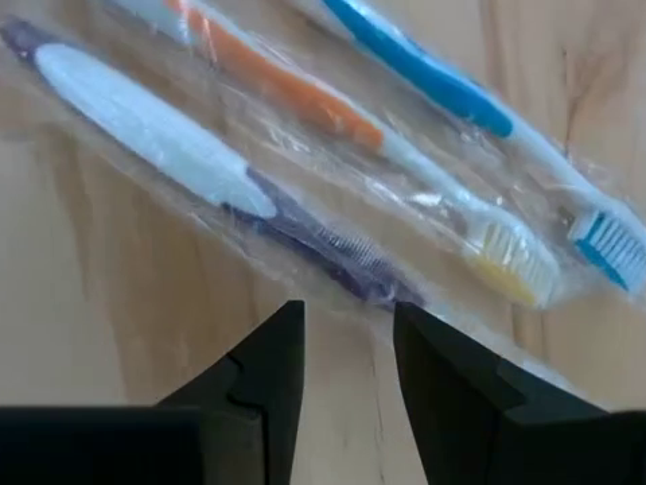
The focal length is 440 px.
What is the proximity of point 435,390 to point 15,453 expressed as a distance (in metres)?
0.06

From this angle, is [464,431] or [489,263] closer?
[464,431]

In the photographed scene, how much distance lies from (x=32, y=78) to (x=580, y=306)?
0.17 meters

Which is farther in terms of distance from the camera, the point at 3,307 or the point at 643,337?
the point at 643,337

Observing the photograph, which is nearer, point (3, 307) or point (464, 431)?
point (464, 431)

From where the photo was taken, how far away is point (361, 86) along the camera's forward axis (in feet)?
0.39

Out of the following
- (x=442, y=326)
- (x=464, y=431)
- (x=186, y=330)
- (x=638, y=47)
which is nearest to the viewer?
(x=464, y=431)

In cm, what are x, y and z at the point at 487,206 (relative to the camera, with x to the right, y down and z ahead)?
(4.7, -1.0, 12.7)

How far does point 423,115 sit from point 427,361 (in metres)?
0.07

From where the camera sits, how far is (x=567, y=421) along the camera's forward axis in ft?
0.15

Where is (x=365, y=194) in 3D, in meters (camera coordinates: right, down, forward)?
(0.011, -0.013, 0.120)

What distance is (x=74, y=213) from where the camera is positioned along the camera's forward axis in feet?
0.33

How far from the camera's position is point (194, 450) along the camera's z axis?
35 millimetres

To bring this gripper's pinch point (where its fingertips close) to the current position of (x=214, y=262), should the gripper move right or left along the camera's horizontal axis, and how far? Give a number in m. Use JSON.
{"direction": "left", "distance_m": 0.035}

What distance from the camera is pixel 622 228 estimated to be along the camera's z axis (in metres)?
0.13

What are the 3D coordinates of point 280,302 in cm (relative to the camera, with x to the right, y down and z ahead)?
(-1.1, 1.6, 11.7)

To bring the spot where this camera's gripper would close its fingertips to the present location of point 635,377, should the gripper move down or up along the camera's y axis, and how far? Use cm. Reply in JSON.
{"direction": "down", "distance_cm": 2.7}

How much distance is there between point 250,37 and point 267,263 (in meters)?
0.06

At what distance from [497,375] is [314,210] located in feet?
0.21

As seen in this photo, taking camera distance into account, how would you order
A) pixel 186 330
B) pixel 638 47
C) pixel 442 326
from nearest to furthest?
1. pixel 442 326
2. pixel 186 330
3. pixel 638 47

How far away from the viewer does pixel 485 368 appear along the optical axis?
71mm

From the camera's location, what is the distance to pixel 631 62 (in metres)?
0.14

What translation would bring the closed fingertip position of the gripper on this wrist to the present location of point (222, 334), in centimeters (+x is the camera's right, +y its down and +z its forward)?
(-3.3, 0.5, 0.4)

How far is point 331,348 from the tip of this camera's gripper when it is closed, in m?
0.02

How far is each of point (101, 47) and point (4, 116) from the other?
27 mm

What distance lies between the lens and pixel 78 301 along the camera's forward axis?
0.340ft

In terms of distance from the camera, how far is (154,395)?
0.11 meters
